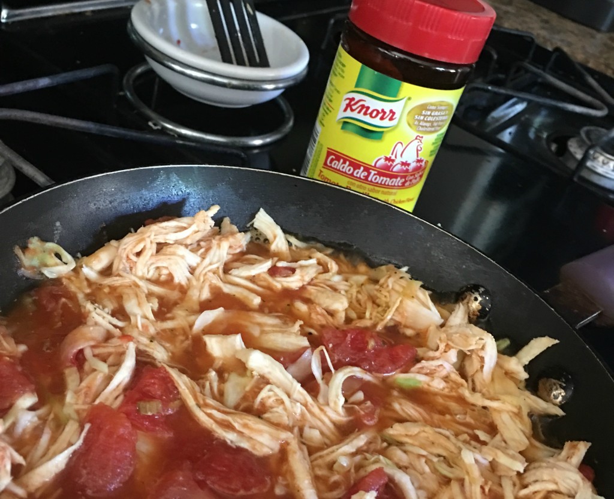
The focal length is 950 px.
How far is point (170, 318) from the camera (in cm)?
46.7
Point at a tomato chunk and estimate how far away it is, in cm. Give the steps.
Pixel: (366, 351)
Edge pixels: (322, 340), (415, 360)
Apparent span = √((415 − 322)² + (360 − 340)²) = 95 px
Actual span ≈ 4.8 cm
Distance = focal length × actual span / apparent span = 950 × 4.8 / 95 = 48.0 cm
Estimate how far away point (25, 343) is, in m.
0.44
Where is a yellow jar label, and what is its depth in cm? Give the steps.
Pixel: (378, 132)
Edge pixels: (316, 123), (440, 144)
Apparent span = √((440 − 316)² + (144 − 123)²) = 126 px
Actual span ≈ 6.8 cm
Distance = focal length × actual span / apparent span = 950 × 6.8 / 126 = 51.3 cm
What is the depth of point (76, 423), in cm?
40.9
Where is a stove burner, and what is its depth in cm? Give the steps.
Pixel: (198, 133)
Edge pixels: (126, 96), (283, 136)
Apparent span = √((283 − 126)² + (136 − 96)²) = 162 px
Actual span ≈ 10.3 cm
Distance = focal length × actual span / apparent span = 950 × 10.3 / 162 = 60.4 cm
